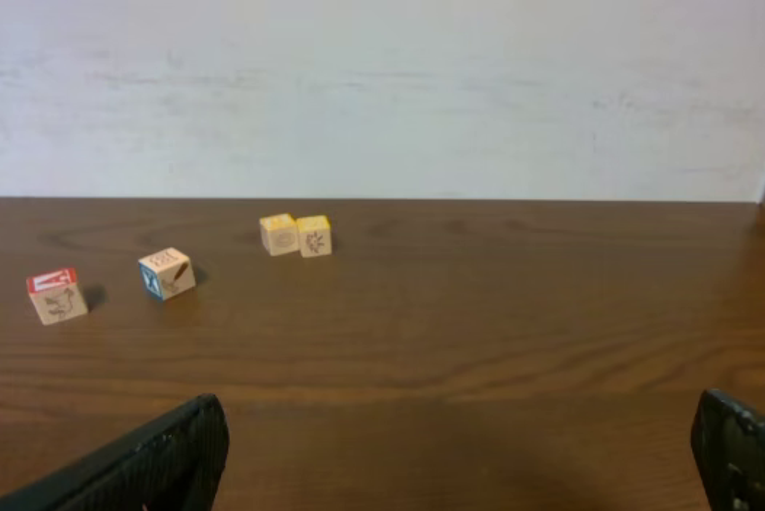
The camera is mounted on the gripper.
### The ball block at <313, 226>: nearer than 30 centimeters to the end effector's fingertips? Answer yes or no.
No

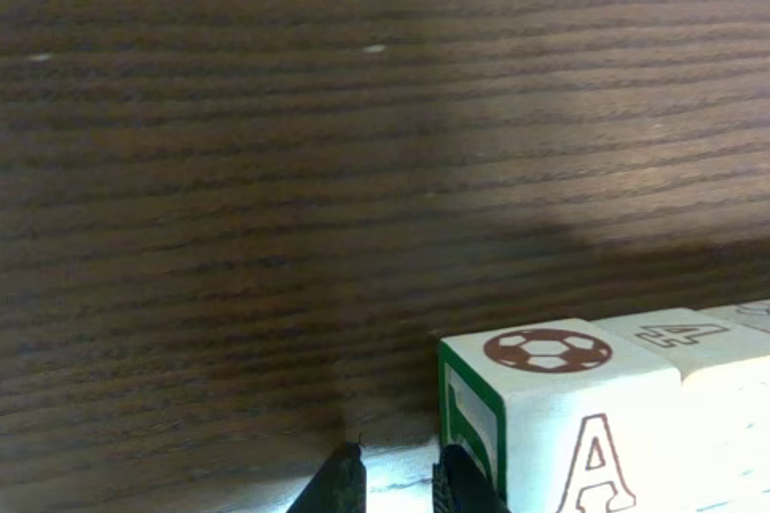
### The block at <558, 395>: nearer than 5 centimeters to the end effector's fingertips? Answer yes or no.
Yes

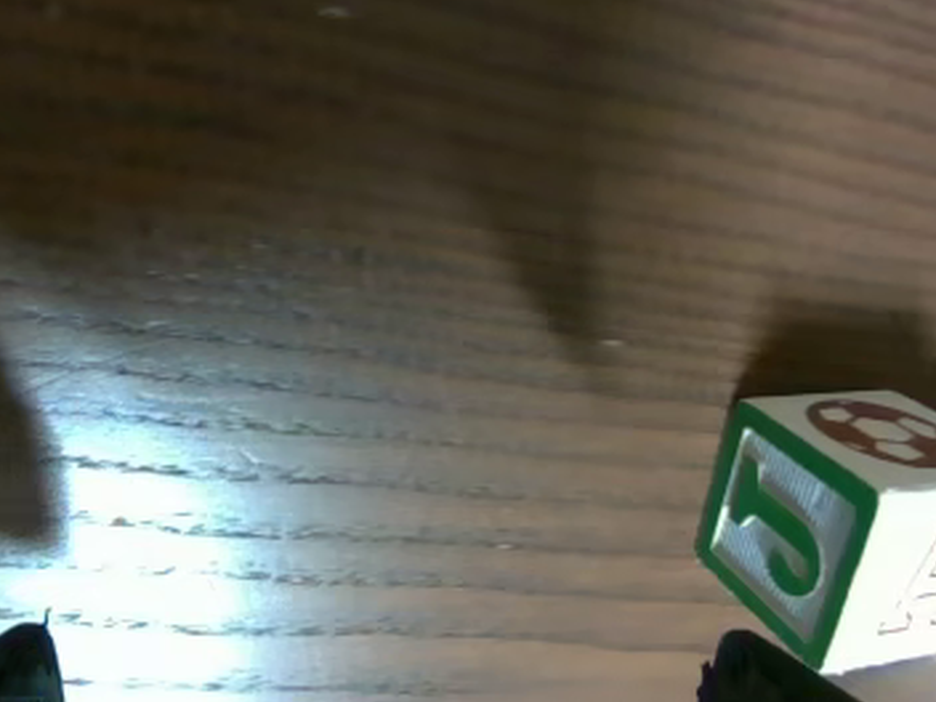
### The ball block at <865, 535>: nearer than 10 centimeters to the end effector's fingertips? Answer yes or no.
Yes

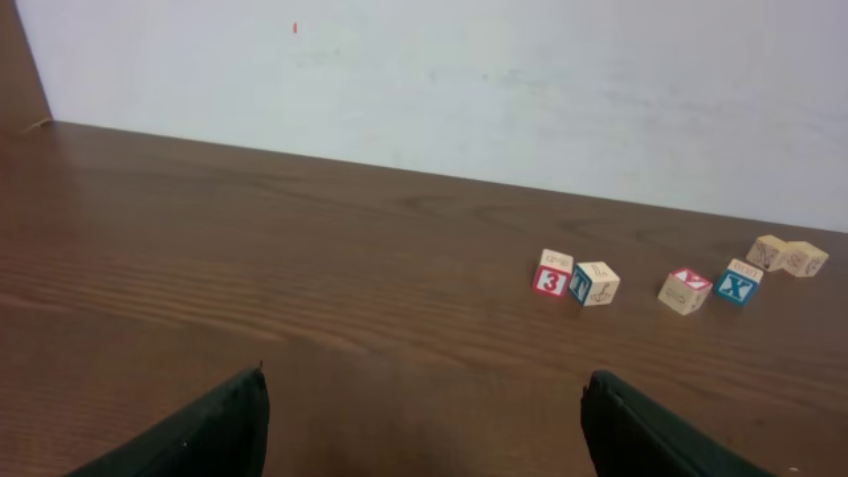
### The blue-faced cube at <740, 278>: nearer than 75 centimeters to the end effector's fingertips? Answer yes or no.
Yes

